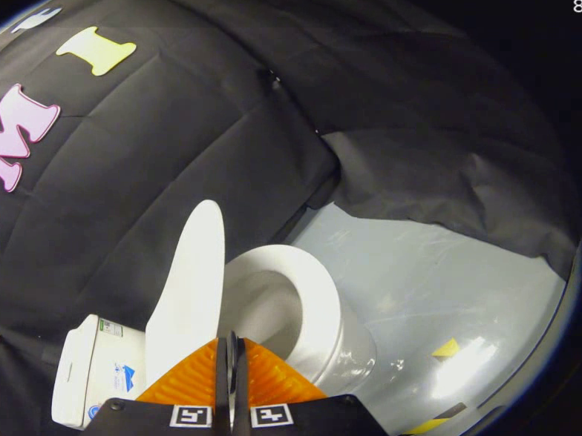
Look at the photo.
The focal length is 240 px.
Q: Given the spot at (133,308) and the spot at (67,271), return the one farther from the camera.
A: the spot at (133,308)
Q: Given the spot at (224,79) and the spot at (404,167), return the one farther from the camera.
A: the spot at (404,167)
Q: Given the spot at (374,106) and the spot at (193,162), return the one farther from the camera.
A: the spot at (193,162)
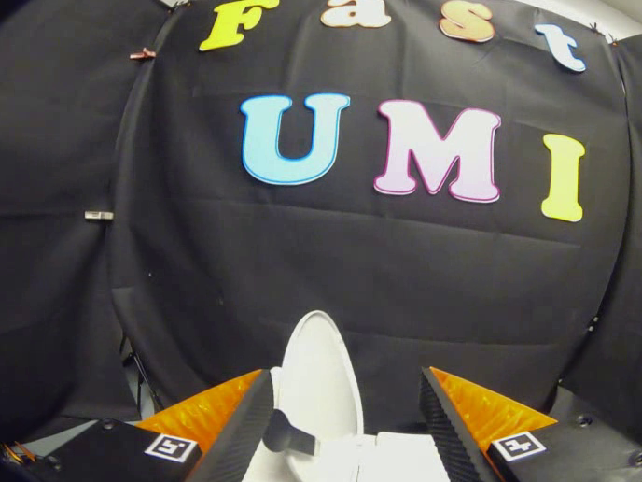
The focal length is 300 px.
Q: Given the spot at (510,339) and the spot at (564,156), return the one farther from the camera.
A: the spot at (510,339)
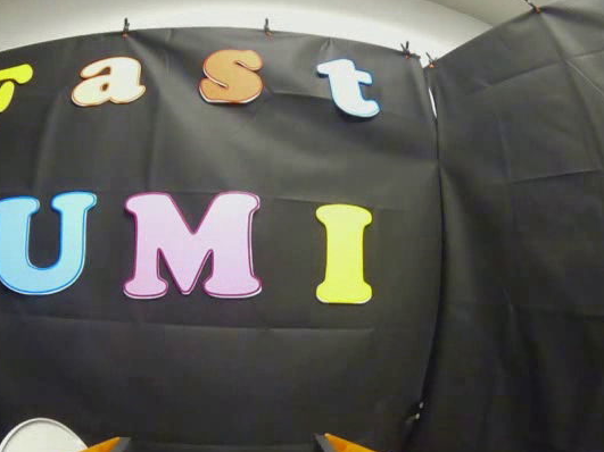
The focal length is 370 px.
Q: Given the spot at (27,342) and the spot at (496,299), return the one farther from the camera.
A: the spot at (496,299)
